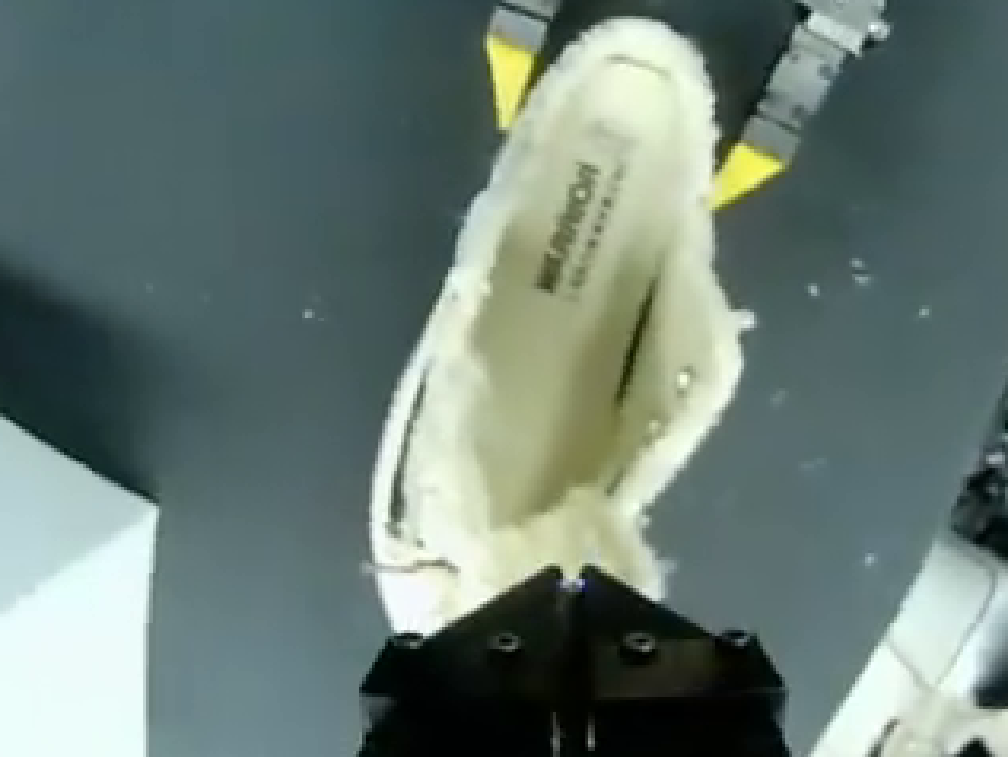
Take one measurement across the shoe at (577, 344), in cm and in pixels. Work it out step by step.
Actual size ~ 9.0 cm
Edges: (440, 295), (729, 400)
Apparent size = sqrt((729 - 440)**2 + (400 - 295)**2) = 307 px
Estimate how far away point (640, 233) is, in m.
0.262
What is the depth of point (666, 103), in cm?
25.2
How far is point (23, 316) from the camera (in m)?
0.261
